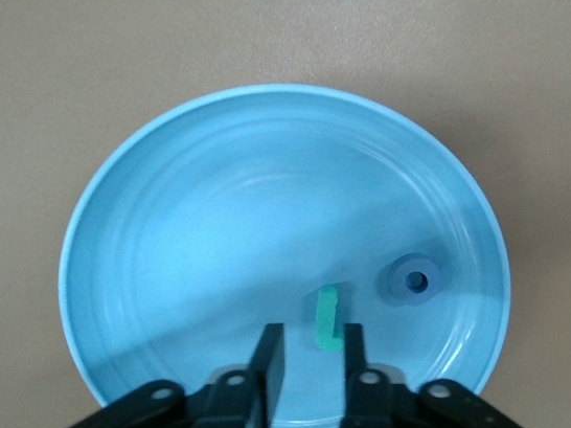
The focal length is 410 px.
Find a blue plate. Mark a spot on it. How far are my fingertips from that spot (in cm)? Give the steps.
Where the fingertips would meet: at (312, 347), depth: about 16.4 cm
Blue plate: at (261, 195), depth: about 18.6 cm
Forward = object depth - fingertip depth = 18.6 - 16.4 = 2.2 cm
Right of the fingertips: about -2.4 cm
Down from the fingertips: about -6.2 cm
Total distance = sqrt(forward^2 + right^2 + down^2) = sqrt(2.2^2 + (-2.4)^2 + (-6.2)^2) = 7.0 cm
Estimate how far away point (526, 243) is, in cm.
20.1
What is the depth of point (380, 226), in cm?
19.0
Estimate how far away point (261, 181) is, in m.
0.184
